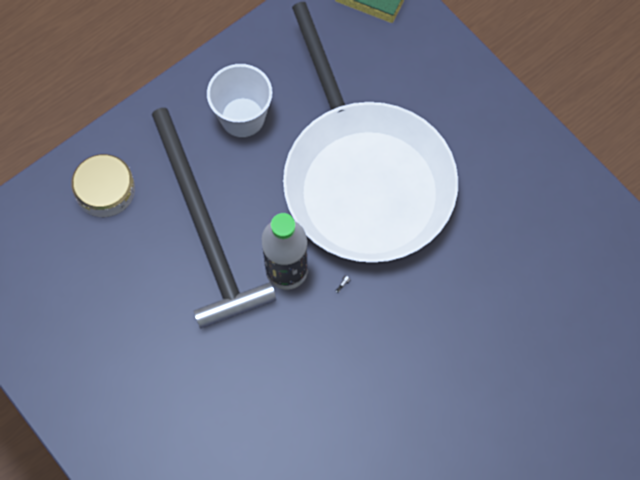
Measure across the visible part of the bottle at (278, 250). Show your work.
Physical span ≈ 5.5 cm
Opposite edges: (263, 251), (306, 250)
Span in pixels = √((306 − 263)² + (251 − 250)²) = 43 px
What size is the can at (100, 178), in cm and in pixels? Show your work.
Physical span ≈ 8.8 cm
Opposite edges: (93, 156), (113, 215)
Span in pixels = √((113 − 93)² + (215 − 156)²) = 62 px
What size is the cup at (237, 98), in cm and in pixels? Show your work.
Physical span ≈ 9.7 cm
Opposite edges: (227, 131), (248, 65)
Span in pixels = √((248 − 227)² + (131 − 65)²) = 69 px
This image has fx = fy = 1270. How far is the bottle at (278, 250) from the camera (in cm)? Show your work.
Distance = focal length × physical span / span in pixels = 1270 × 5.5 / 43 = 162.4 cm
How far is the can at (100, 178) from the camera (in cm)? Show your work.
Distance = focal length × physical span / span in pixels = 1270 × 8.8 / 62 = 180.3 cm
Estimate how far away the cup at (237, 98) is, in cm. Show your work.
Distance = focal length × physical span / span in pixels = 1270 × 9.7 / 69 = 178.5 cm
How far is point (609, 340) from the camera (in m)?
1.72
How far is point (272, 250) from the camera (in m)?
1.63
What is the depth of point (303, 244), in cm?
163.8
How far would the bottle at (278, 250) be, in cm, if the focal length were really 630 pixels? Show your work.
Distance = focal length × physical span / span in pixels = 630 × 5.5 / 43 = 80.6 cm
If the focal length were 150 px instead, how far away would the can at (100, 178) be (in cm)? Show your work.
Distance = focal length × physical span / span in pixels = 150 × 8.8 / 62 = 21.3 cm
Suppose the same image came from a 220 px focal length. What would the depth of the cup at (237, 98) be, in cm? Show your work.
Distance = focal length × physical span / span in pixels = 220 × 9.7 / 69 = 30.9 cm
